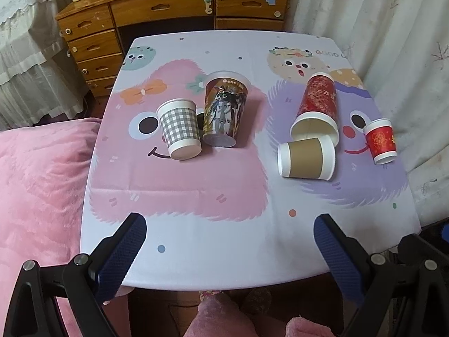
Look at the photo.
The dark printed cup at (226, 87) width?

About 7 cm

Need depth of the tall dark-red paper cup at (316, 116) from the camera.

About 33 cm

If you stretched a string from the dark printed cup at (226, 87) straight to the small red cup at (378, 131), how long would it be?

About 32 cm

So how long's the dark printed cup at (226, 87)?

About 13 cm

